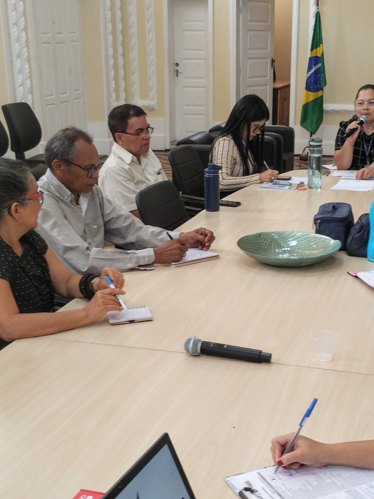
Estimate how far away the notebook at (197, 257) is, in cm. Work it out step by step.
Edge pixels: (169, 265), (219, 255)
Physical size across the view ~ 19.6 cm
Size in the image = sqrt((219 - 169)**2 + (265 - 255)**2) = 51 px
Focal length ~ 740 px
Distance from the camera = focal length * physical size / size in the image = 740 * 19.6 / 51 = 284.4 cm
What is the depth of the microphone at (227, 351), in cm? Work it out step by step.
Edge pixels: (184, 345), (271, 355)
Physical size across the view ~ 23.5 cm
Size in the image = sqrt((271 - 184)**2 + (355 - 345)**2) = 88 px
Distance from the camera = focal length * physical size / size in the image = 740 * 23.5 / 88 = 197.6 cm
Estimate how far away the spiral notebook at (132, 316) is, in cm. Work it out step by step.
Edge pixels: (107, 318), (150, 312)
Physical size across the view ~ 13.1 cm
Size in the image = sqrt((150 - 107)**2 + (318 - 312)**2) = 43 px
Distance from the camera = focal length * physical size / size in the image = 740 * 13.1 / 43 = 225.4 cm
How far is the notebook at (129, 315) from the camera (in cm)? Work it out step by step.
Edge pixels: (107, 318), (150, 313)
Physical size across the view ~ 13.2 cm
Size in the image = sqrt((150 - 107)**2 + (318 - 313)**2) = 43 px
Distance from the camera = focal length * physical size / size in the image = 740 * 13.2 / 43 = 227.2 cm
